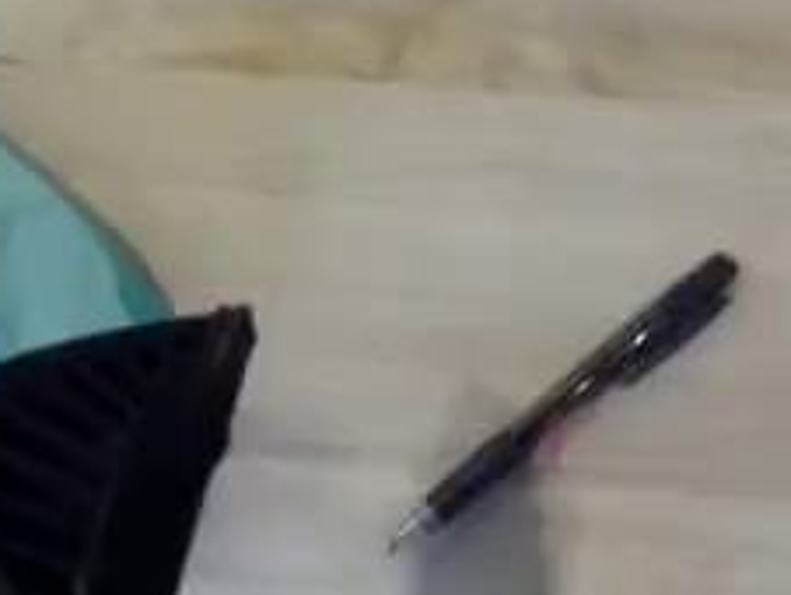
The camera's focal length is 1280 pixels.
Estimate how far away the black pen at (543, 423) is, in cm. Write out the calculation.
Physical size ~ 14.2 cm
Edge pixels: (390, 546), (737, 268)
Apparent size = sqrt((737 - 390)**2 + (546 - 268)**2) = 445 px
Distance from the camera = focal length * physical size / apparent size = 1280 * 14.2 / 445 = 40.8 cm
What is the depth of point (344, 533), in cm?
40.6
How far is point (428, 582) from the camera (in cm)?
40.0
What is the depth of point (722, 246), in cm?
43.3
